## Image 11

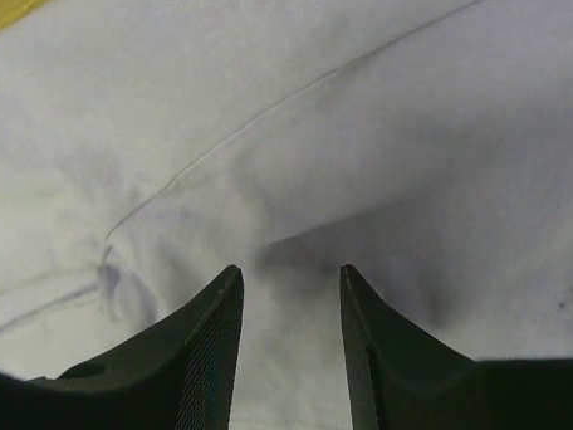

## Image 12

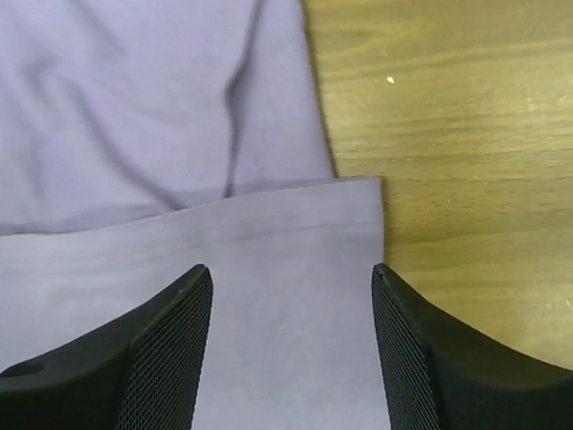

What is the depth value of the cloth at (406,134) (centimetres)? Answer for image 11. approx. 13.1 cm
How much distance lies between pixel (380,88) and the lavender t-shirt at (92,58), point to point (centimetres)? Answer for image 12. approx. 14.6 cm
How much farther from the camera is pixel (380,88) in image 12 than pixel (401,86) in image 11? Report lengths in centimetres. 8.0 cm
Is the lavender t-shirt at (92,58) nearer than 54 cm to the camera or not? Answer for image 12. yes
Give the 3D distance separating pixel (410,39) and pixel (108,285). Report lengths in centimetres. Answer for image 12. approx. 19.5 cm
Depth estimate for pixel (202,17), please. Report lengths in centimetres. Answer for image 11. approx. 13.1 cm
